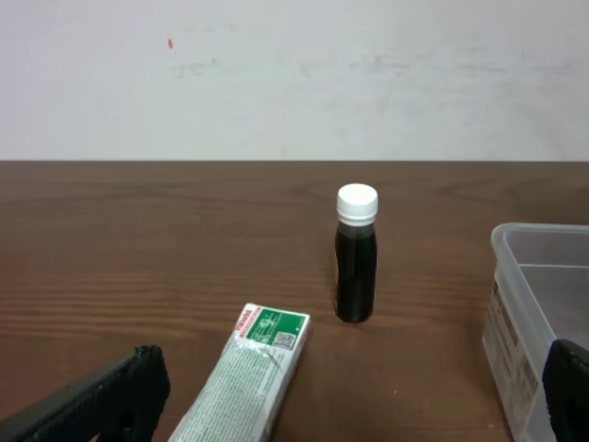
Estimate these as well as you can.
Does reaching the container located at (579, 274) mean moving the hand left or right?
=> right
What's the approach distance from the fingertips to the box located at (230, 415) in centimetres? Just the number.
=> 8.7
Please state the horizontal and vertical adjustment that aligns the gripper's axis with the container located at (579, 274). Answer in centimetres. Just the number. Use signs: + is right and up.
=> [17.4, -9.3]
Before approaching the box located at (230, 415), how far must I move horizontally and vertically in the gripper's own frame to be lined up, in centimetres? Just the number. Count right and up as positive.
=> [-6.7, -13.1]
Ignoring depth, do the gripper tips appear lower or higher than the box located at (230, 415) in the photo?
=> higher
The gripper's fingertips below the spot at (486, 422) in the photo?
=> no
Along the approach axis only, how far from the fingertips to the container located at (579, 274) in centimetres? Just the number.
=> 17.8
